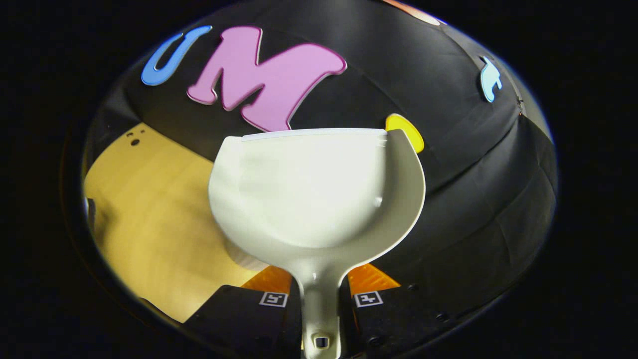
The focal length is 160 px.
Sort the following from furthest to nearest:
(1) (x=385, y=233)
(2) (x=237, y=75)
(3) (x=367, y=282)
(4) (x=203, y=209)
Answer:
(4) (x=203, y=209)
(2) (x=237, y=75)
(1) (x=385, y=233)
(3) (x=367, y=282)

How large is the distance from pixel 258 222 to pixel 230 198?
0.123 feet

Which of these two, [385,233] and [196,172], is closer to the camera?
[385,233]

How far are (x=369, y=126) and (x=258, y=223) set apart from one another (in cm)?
28.9

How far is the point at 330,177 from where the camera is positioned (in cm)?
16.2

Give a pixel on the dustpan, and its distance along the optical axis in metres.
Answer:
(313, 190), 0.160 metres

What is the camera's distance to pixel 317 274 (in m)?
0.100

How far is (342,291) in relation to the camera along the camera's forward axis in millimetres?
77

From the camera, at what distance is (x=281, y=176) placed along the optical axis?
0.161 m

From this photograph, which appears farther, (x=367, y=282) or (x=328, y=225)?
(x=328, y=225)

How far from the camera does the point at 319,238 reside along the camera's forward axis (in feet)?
0.474

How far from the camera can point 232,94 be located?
23.8cm

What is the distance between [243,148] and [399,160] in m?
0.173

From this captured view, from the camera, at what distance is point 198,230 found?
24.5 centimetres

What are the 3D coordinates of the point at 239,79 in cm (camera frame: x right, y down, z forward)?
(-15.2, -22.6, 21.1)

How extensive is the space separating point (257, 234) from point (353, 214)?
0.310ft

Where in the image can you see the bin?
[244, 256]

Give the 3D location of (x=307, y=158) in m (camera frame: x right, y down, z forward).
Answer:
(-0.013, -0.030, 0.165)

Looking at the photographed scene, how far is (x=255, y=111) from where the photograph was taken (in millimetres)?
276
